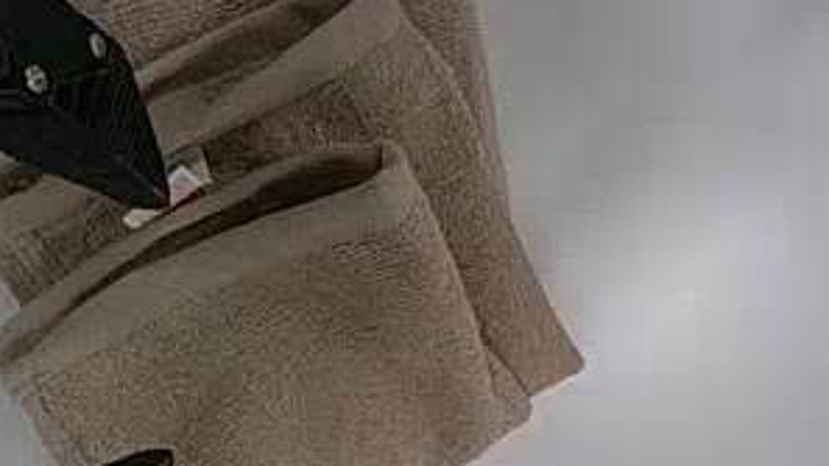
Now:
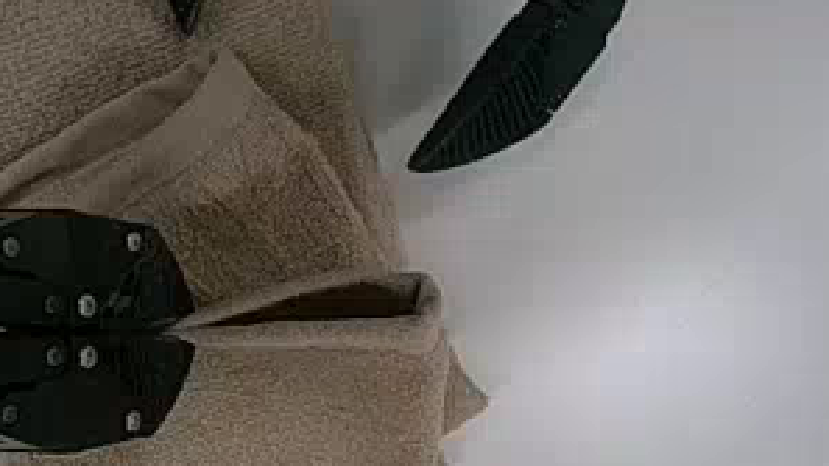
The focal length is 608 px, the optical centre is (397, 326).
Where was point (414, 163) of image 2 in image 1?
moved
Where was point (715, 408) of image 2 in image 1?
[819, 345]
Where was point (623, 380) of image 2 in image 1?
[723, 329]
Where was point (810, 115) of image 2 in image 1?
out of view
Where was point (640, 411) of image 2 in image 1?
[743, 358]
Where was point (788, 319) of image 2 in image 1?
out of view
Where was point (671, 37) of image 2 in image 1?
out of view
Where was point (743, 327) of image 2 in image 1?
out of view
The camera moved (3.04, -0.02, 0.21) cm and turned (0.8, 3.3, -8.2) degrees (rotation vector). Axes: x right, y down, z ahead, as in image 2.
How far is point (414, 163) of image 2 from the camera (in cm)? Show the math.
In image 1: it moved, so can't triangulate
Estimated depth ~ 23.4 cm
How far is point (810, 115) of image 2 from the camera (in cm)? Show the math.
In image 1: out of view, so can't triangulate
Estimated depth ~ 32.7 cm
